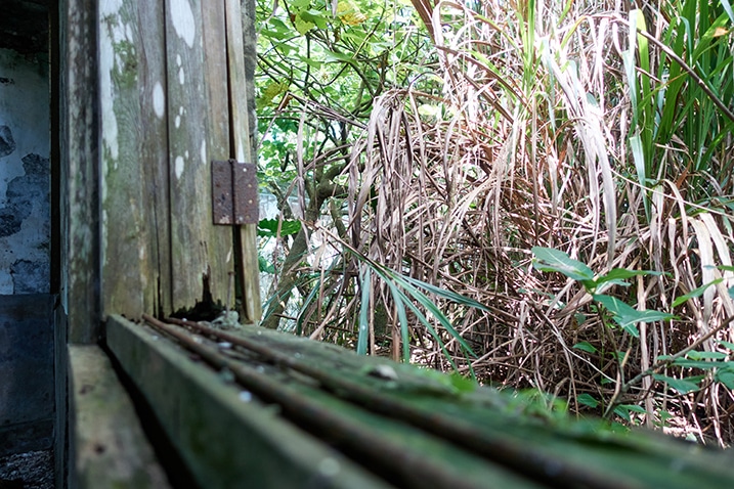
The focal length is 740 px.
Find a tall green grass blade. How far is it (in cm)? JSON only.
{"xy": [364, 312], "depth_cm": 107.7}
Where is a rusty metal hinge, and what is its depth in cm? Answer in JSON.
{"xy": [234, 192], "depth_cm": 93.9}
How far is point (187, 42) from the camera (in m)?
0.932
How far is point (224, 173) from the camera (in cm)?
93.7
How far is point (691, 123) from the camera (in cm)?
123.2
